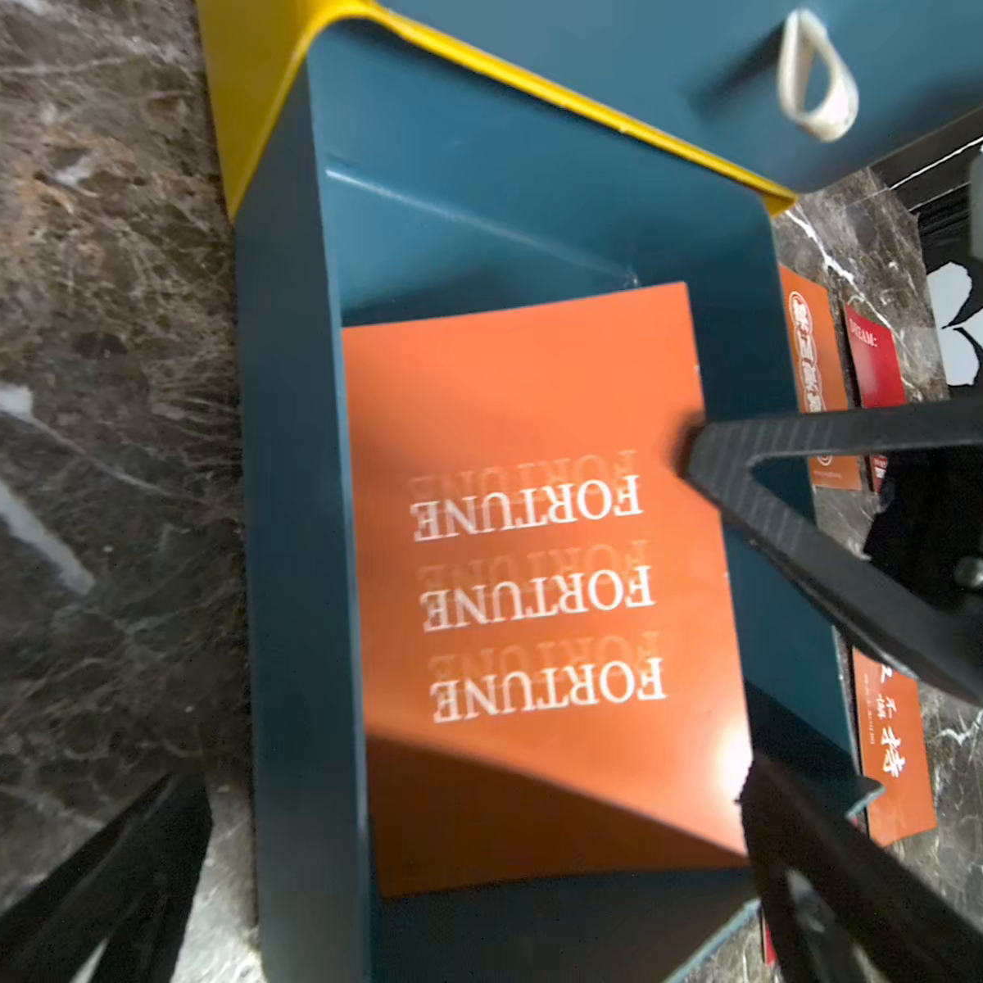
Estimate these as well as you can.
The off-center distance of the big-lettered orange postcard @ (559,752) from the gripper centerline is 21mm to the right.
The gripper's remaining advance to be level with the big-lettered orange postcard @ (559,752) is 24mm.
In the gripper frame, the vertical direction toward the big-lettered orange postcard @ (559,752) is down.
